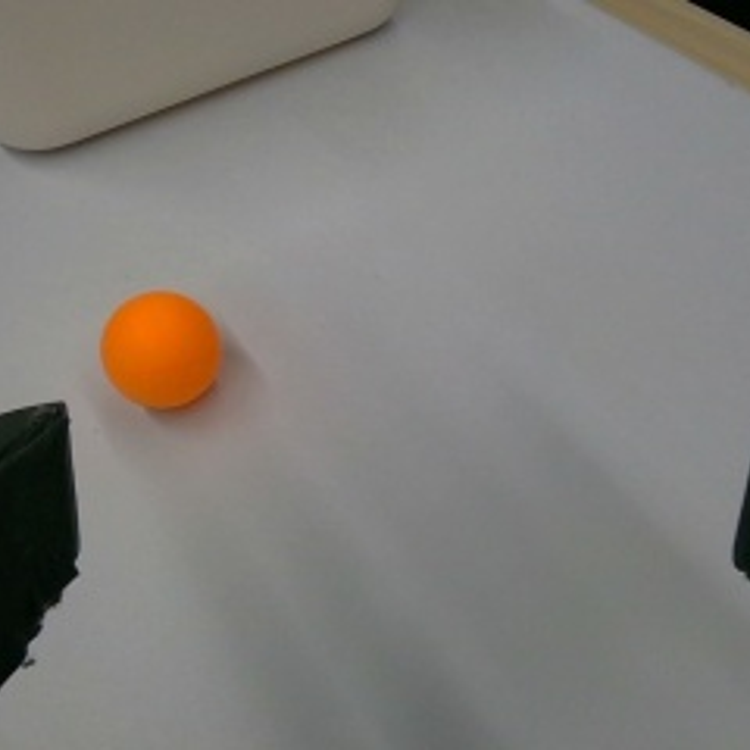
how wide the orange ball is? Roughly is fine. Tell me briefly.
4 centimetres
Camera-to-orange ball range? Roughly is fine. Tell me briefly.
Estimated at 22 centimetres.
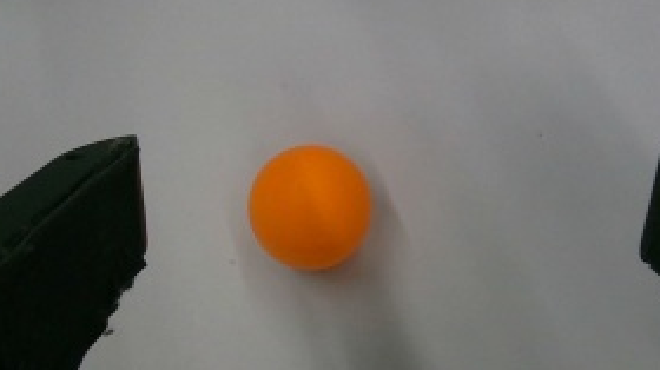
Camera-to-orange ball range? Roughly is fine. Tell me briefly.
Estimated at 15 centimetres.
